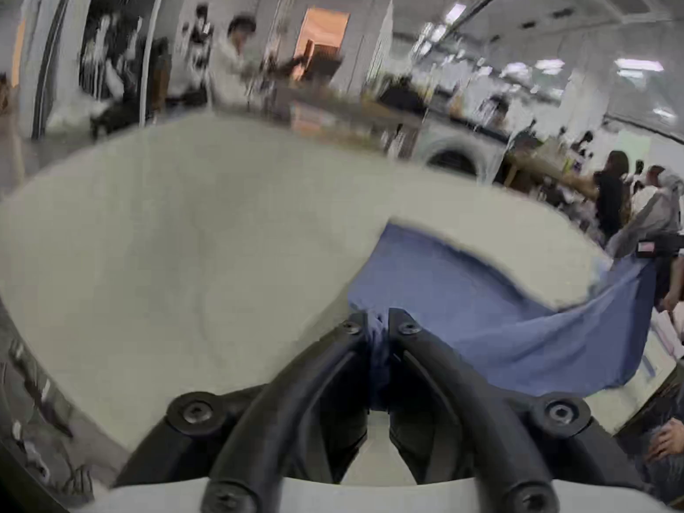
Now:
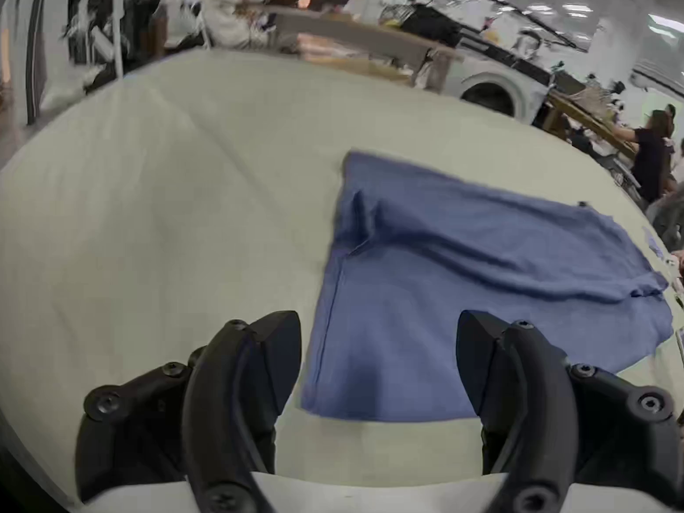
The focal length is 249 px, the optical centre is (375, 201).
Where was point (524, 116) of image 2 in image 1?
[485, 177]
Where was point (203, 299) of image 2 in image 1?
[233, 270]
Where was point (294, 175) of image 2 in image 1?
[287, 214]
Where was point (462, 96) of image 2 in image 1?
[429, 160]
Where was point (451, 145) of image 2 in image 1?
[401, 201]
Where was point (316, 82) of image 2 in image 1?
[303, 150]
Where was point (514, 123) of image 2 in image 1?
[469, 182]
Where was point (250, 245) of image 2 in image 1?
[261, 248]
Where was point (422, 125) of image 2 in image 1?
[381, 186]
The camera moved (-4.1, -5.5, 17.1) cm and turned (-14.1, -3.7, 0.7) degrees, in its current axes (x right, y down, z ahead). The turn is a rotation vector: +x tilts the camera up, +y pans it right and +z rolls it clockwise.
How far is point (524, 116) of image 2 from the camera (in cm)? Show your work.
Match in image 1: (485, 177)
Lens distortion: too large to triangulate
Depth by eye: about 121.9 cm
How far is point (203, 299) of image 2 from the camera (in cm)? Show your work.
Match in image 1: (233, 270)
Lens distortion: too large to triangulate
Depth by eye: about 15.2 cm
